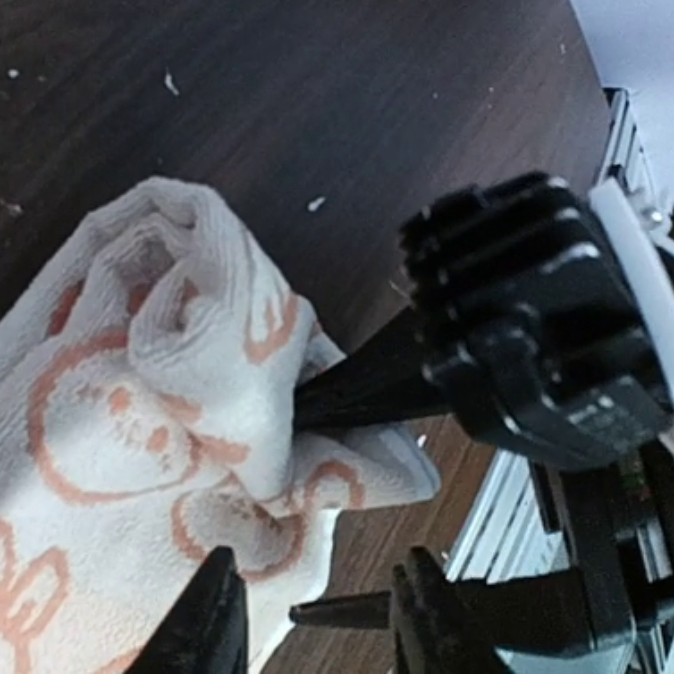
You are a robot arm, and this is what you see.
Does the gripper have to shift right to be in line with the towel at (109, 440), which stays put?
A. Yes
B. No
Answer:
B. No
fingertips short of the towel at (109, 440) after moving the gripper 1.5 cm forward?
A. No
B. Yes
Answer:
B. Yes
